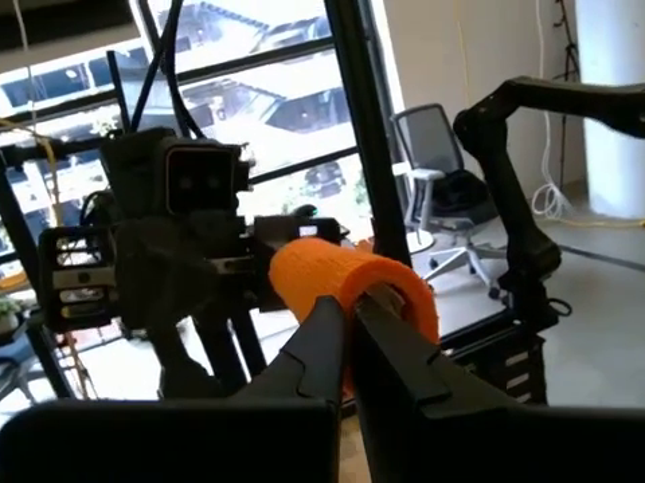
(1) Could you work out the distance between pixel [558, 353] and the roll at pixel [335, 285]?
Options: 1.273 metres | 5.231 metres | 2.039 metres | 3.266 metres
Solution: 2.039 metres
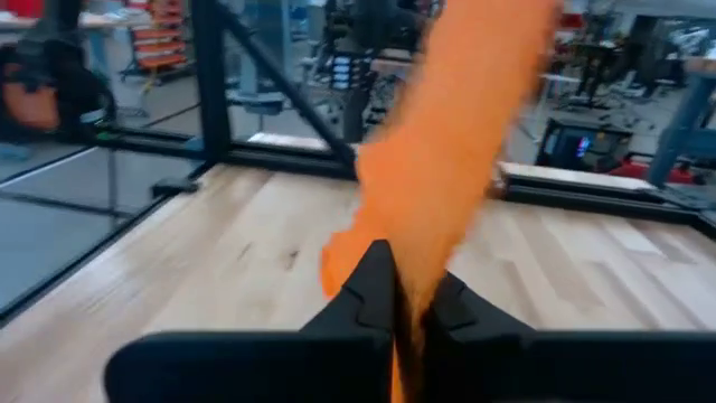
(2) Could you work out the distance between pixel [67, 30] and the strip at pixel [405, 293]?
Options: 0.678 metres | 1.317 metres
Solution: 0.678 metres
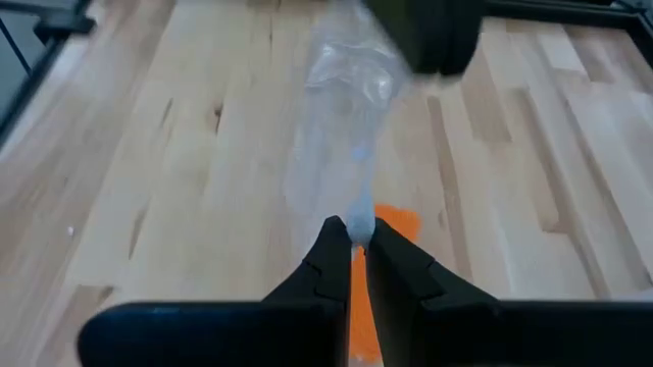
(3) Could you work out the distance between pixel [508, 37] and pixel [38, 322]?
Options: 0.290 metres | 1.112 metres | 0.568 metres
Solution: 0.568 metres
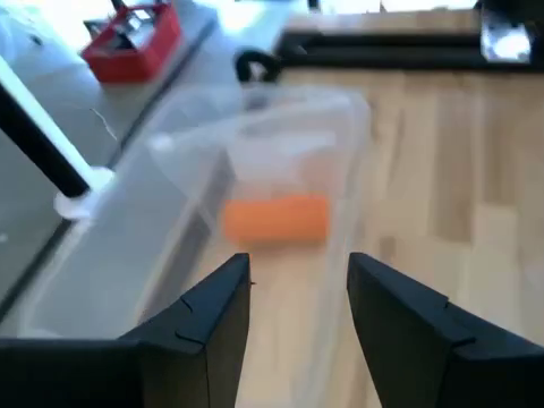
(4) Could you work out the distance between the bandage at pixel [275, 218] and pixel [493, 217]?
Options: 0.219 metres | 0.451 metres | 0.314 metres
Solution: 0.219 metres
